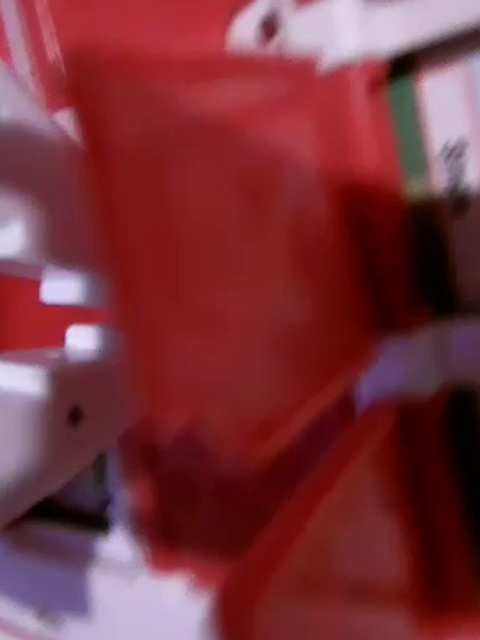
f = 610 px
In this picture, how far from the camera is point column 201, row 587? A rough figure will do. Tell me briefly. I'd estimate 9 centimetres.
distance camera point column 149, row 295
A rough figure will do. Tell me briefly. That's 3 centimetres.
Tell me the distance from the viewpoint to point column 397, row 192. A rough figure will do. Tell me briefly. It's about 6 centimetres away.
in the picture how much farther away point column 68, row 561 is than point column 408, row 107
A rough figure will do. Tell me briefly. by 4 centimetres
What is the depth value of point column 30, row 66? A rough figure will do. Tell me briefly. It's about 8 centimetres away.
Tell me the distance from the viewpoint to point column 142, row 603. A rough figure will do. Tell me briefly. Looks like 9 centimetres.
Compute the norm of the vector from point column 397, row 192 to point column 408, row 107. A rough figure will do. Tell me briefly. I get 1 centimetre.
